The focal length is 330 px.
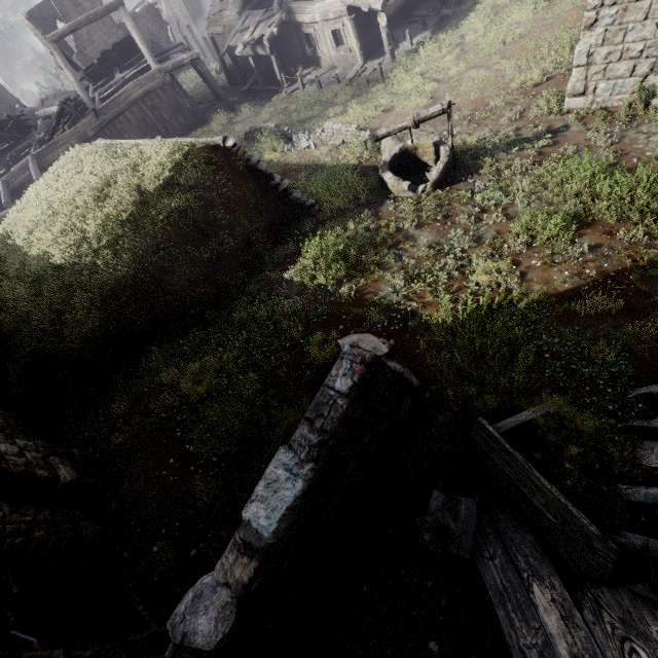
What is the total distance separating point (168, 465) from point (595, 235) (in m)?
9.21

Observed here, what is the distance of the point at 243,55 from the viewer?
21625 mm

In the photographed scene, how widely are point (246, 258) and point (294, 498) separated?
7.04m

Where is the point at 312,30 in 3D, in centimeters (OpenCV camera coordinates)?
(-101, -1780, 1961)

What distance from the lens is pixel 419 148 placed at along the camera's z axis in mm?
10086

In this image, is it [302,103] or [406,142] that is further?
[302,103]

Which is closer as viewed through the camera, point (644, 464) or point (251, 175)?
point (644, 464)

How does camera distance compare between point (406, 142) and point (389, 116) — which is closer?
point (406, 142)

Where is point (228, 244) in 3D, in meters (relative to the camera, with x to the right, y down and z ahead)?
(-2.64, -2.23, 8.66)

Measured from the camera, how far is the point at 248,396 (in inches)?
247

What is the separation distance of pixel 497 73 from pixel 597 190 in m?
9.54

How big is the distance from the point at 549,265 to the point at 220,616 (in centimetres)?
733

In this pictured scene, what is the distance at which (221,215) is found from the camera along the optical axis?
8430 millimetres

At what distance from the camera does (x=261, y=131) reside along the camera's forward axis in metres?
16.0

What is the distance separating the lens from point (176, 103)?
819 inches

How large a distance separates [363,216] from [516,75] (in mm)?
8861

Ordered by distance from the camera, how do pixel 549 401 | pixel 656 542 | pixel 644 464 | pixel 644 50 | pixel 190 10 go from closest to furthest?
pixel 656 542, pixel 644 464, pixel 549 401, pixel 644 50, pixel 190 10

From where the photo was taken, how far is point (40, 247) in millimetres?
8102

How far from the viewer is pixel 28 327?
7.57 meters

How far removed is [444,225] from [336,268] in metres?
3.16

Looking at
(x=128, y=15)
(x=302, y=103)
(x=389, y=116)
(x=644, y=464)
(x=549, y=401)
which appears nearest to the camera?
(x=644, y=464)

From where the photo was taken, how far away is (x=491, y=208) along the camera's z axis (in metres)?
8.24

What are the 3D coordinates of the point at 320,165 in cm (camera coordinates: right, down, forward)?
(-34, -634, 1272)
